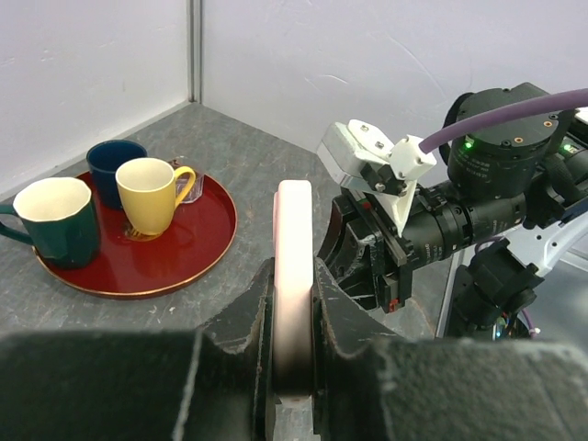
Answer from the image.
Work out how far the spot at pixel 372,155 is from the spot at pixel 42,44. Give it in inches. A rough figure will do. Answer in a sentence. In the real scene, the spot at pixel 372,155 and the spot at pixel 42,44 are separated by 25 in, point to point.
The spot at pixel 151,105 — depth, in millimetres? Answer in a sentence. Along the camera's viewing axis, the spot at pixel 151,105 is 835 mm out.
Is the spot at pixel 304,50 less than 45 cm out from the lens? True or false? False.
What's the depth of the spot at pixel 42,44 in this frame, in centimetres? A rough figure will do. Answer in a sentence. The spot at pixel 42,44 has a depth from the camera of 57 cm.
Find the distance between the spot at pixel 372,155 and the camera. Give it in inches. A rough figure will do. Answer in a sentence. The range from the camera to the spot at pixel 372,155 is 8 in.
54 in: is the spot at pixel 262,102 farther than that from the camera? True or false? False.
